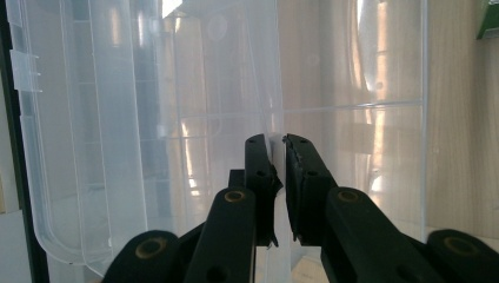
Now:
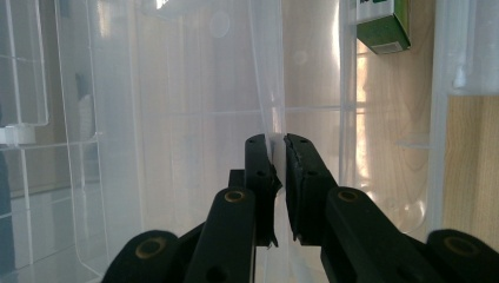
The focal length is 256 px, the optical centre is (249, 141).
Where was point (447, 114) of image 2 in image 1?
out of view
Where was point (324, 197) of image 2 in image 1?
on the gripper
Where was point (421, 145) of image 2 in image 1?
out of view
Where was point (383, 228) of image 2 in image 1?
on the gripper
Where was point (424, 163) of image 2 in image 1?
out of view
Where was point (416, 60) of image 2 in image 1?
out of view
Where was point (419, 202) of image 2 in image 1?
out of view
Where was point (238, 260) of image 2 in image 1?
on the gripper
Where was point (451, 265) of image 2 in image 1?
on the gripper
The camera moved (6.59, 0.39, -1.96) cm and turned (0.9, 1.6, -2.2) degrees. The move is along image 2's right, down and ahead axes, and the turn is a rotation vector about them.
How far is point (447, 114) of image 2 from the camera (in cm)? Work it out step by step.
Same point in image 1: out of view, so can't triangulate
Depth ≈ 20.2 cm
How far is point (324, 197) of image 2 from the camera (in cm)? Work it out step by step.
Same point in image 1: it moves with the camera, so can't triangulate
Depth ≈ 7.9 cm
